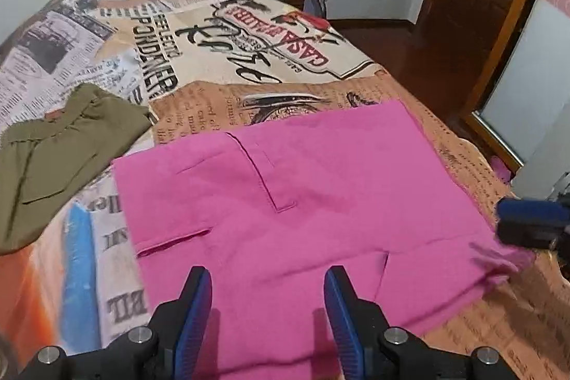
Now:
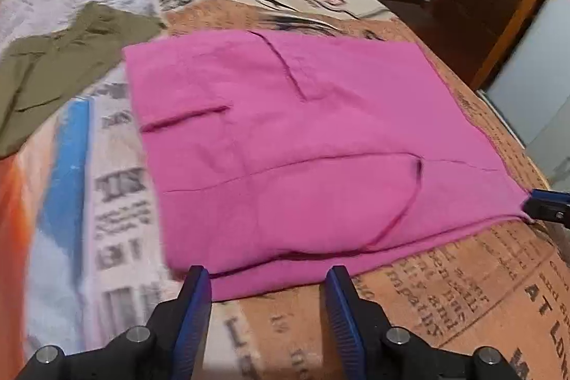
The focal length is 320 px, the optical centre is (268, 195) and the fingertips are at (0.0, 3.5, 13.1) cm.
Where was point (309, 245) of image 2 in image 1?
[286, 356]
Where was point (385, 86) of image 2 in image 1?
[365, 167]
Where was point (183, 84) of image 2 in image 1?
[169, 206]
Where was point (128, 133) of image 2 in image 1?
[128, 253]
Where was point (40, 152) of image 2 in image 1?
[51, 257]
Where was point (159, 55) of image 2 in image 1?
[146, 172]
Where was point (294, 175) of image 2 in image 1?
[270, 293]
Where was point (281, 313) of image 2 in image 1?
out of view
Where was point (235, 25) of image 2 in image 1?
[217, 116]
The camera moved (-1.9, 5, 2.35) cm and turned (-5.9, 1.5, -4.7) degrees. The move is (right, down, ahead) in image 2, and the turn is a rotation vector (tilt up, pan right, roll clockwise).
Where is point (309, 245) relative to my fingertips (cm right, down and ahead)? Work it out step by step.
Match in image 1: (286, 356)
Lens distortion: too large to triangulate
Estimated depth ≈ 12.8 cm
Right of the camera = (x − centre x) × depth ÷ focal length = (309 − 268) × 12.8 ÷ 320 = 1.6 cm
Down from the camera = (y − centre y) × depth ÷ focal length = (245 − 195) × 12.8 ÷ 320 = 2.0 cm
From the fingertips = (right, down, depth) − fingertips = (1.6, 2.0, 12.8) − (0.0, 3.5, 13.1) = (1.6, -1.5, -0.3) cm
Would the fingertips close on that exact spot? maybe
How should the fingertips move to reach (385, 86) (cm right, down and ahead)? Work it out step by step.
Match in image 1: (365, 167)
Lens distortion: too large to triangulate
Estimated depth ≈ 26.5 cm
Right of the camera ≈ 10.7 cm
Down from the camera ≈ -9.9 cm
From the fingertips = (right, down, depth) − fingertips = (10.7, -9.9, 26.5) − (0.0, 3.5, 13.1) = (10.7, -13.4, 13.4) cm
Would the fingertips close on that exact spot? no
